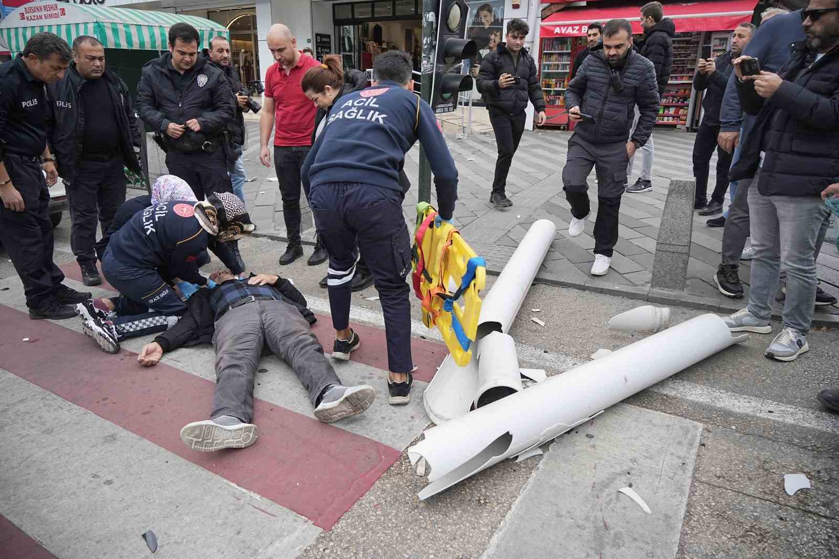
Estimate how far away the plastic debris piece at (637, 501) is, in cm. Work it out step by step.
Edges: (621, 487), (651, 512)
Physical size ≈ 15.3 cm
Size in pixels = √((651 − 621)² + (512 − 487)²) = 39 px
Focal length ≈ 550 px
Depth = focal length × physical size ÷ size in pixels = 550 × 15.3 ÷ 39 = 215.8 cm
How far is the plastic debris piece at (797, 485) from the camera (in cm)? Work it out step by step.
Edges: (783, 485), (811, 485)
Physical size ≈ 11.0 cm
Size in pixels = 811 − 783 = 28 px
Depth = focal length × physical size ÷ size in pixels = 550 × 11.0 ÷ 28 = 216.1 cm
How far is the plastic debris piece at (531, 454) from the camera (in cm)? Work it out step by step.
Edges: (514, 461), (543, 451)
Physical size ≈ 13.2 cm
Size in pixels = √((543 − 514)² + (461 − 451)²) = 31 px
Depth = focal length × physical size ÷ size in pixels = 550 × 13.2 ÷ 31 = 234.2 cm
